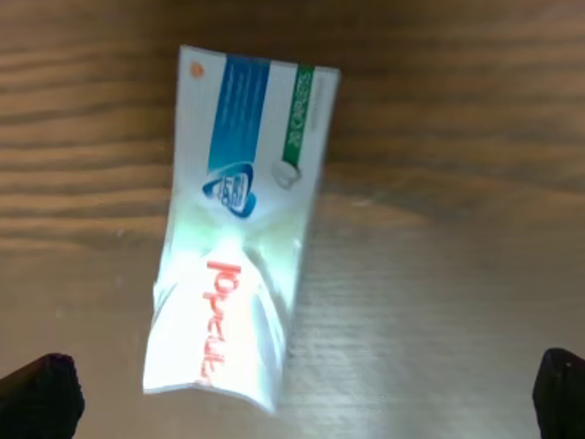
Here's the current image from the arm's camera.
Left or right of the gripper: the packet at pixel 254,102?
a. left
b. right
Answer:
a. left
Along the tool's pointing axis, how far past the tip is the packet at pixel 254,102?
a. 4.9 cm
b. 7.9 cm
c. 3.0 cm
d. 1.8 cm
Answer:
b. 7.9 cm
